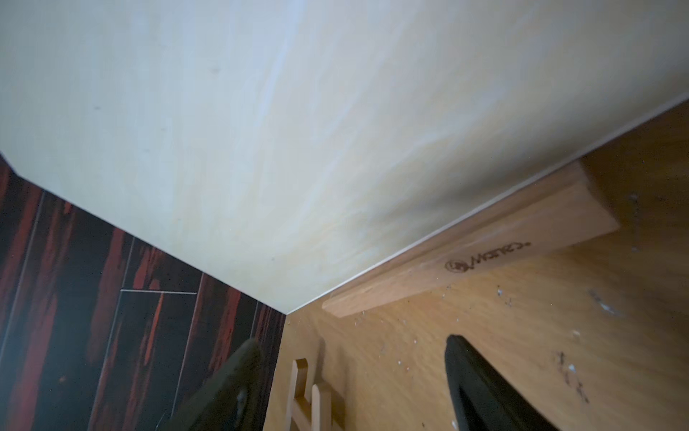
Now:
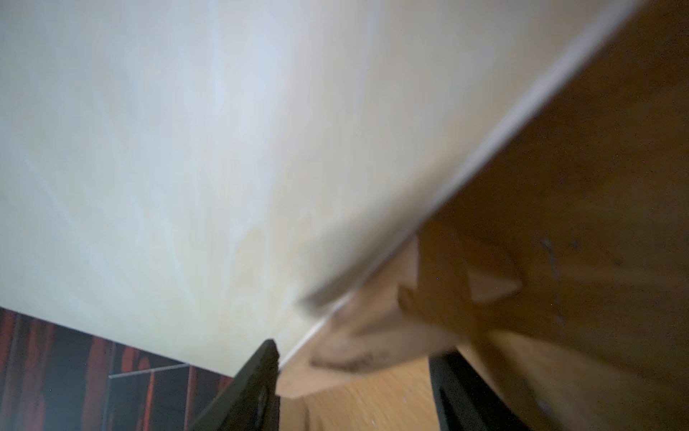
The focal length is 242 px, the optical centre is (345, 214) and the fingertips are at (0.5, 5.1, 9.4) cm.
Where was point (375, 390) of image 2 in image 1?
[420, 316]
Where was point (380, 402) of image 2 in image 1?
[426, 325]
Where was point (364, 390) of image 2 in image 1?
[406, 318]
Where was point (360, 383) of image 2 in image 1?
[402, 313]
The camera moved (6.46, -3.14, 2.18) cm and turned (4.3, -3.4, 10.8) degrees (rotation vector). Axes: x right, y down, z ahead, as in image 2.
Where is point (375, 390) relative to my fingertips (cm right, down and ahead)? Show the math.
In image 1: (420, 316)
Lens distortion: small
Corrected for the turn = (420, 316) rotated by (-4.3, 3.4, -10.8) degrees = (460, 322)
Shift in x = 460 - 375 = 85 px
Pixels from centre = 460 - 345 = 115 px
Depth = (focal length · move right - pixels from centre · move ahead) / shift = (242 · 6.46 - 115 · 2.18) / 85 = (1563.32 - 250.7) / 85 = 1312.62 / 85 = 15.4 cm
Right of the camera ≈ 1.9 cm
Down from the camera ≈ 10.5 cm
Offset = (right, down, depth) - fingertips = (1.9, 10.5, 15.4) - (0.5, 5.1, 9.4) = (1.4, 5.4, 6.0) cm
Would the fingertips close on that exact spot? no
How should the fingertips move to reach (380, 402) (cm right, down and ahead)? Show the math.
In image 1: (426, 325)
Lens distortion: small
Corrected for the turn = (426, 325) rotated by (-4.3, 3.4, -10.8) degrees = (468, 331)
Shift in x = 468 - 380 = 88 px
Pixels from centre = 468 - 345 = 123 px
Depth = (focal length · move right - pixels from centre · move ahead) / shift = (242 · 6.46 - 123 · 2.18) / 88 = (1563.32 - 268.14) / 88 = 1295.18 / 88 = 14.7 cm
Right of the camera ≈ 2.1 cm
Down from the camera ≈ 10.7 cm
Offset = (right, down, depth) - fingertips = (2.1, 10.7, 14.7) - (0.5, 5.1, 9.4) = (1.6, 5.6, 5.3) cm
Would the fingertips close on that exact spot? no
